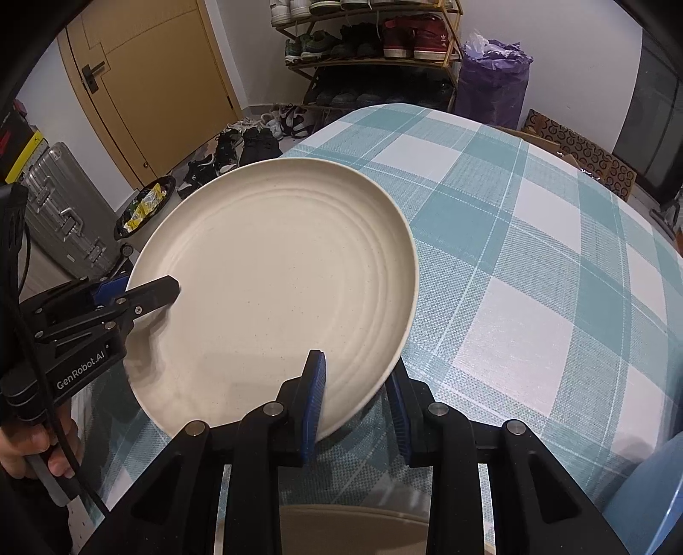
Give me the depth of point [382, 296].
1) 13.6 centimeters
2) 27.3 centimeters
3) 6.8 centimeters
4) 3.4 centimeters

1) 13.6 centimeters

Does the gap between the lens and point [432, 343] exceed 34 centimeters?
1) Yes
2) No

2) No

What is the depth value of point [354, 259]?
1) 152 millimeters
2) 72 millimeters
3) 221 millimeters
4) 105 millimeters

1) 152 millimeters

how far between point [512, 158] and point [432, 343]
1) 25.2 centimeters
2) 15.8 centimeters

1) 25.2 centimeters

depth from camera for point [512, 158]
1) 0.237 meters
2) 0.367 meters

1) 0.237 meters

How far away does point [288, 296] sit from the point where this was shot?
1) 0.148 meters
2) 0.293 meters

1) 0.148 meters

